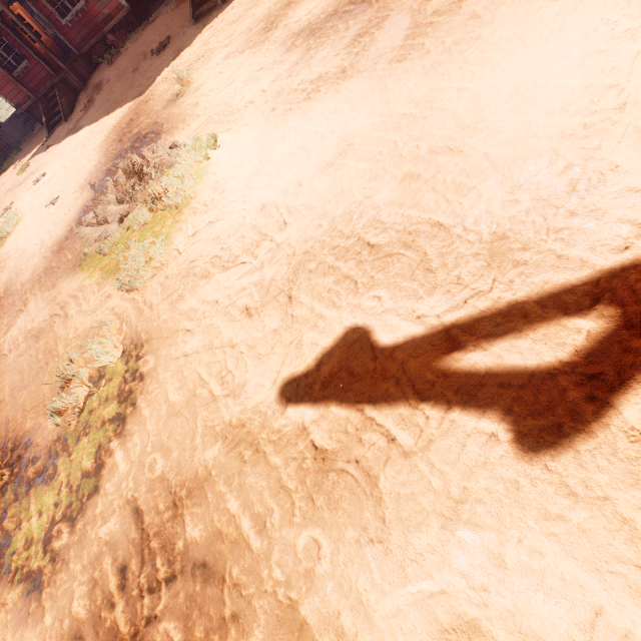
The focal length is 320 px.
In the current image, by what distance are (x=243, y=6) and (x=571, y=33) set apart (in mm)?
8131

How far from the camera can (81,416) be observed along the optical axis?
305cm

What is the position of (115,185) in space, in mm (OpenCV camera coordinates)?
(-2748, -1808, 4301)

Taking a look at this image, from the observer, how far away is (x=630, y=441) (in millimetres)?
1241

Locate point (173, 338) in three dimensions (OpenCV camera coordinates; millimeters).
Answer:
(-1353, 162, 2955)

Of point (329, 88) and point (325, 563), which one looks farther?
point (329, 88)

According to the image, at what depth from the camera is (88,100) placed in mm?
11922

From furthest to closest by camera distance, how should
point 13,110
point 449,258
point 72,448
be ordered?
point 13,110 > point 72,448 > point 449,258

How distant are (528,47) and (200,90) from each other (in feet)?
18.4

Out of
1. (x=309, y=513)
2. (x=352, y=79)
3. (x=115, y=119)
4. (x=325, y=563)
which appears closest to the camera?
(x=325, y=563)

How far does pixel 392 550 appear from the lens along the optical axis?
1441mm

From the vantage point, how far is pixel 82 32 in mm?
13094

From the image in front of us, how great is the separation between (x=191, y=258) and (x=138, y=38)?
44.7 feet

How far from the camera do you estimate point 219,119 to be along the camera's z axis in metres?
4.91

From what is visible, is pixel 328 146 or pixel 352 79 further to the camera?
pixel 352 79

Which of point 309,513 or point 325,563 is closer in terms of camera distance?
point 325,563

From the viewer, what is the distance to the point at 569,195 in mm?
1806

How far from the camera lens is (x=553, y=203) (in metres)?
1.82

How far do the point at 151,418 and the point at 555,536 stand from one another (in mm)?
2639

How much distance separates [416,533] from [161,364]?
239 cm

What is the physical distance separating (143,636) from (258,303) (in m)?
2.12

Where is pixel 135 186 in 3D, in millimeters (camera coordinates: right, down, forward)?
(-2358, -1706, 4090)

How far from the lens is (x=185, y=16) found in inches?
393
